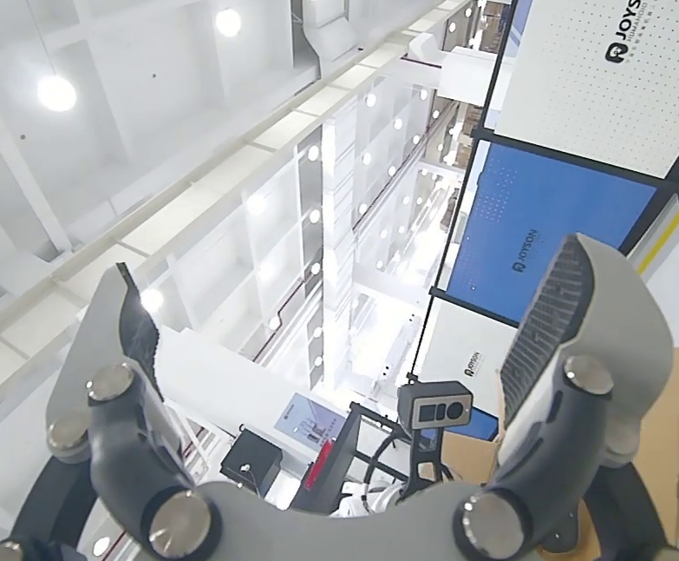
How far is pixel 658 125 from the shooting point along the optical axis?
6.353 feet

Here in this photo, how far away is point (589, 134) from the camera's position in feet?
6.967

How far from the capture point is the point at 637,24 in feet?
5.600

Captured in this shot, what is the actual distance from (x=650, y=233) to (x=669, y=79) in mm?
938

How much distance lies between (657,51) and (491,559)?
8.098 ft

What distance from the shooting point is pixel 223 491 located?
7.7cm

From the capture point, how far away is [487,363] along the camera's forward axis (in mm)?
3230

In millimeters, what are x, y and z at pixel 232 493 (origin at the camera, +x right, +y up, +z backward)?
(-19, -37, -76)

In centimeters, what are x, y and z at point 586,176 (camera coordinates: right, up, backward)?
(136.7, 53.5, -223.5)

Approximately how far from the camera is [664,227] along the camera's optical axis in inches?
87.37

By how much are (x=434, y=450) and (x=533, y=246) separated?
250.3 centimetres

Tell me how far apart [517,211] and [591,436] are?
106.38 inches

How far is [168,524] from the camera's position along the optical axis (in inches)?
2.77

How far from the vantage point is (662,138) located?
197.0cm

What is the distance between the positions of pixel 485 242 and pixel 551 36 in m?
1.306

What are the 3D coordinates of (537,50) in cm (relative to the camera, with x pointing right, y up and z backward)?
(100.4, 114.3, -197.8)

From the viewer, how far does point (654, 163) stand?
81.13 inches
